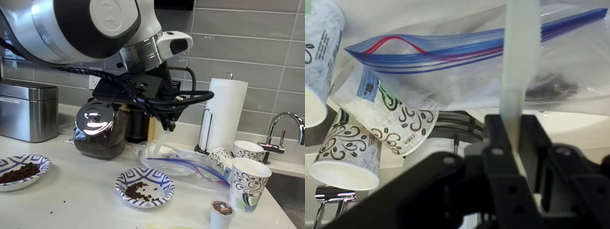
i need the depth for the plastic knife at [522, 27]
Report lengths in cm. Leave out the unit. Answer: 15.0
Determine whether the spot at [555, 123] is positioned at a distance of less than 30 centimetres from the camera. Answer: No
What depth would a depth sensor at the camera report for the zip bag at [445, 57]? Report lengths in cm. Leave out the unit. Answer: 27.9
What depth would a depth sensor at the camera report for the spot at [408, 201]? Report lengths in cm. Leave out the unit. Answer: 9.8
dist the spot at [514, 136] to the zip bag at [445, 57]? Report lengths in cm. Leave out the unit. Answer: 13.1
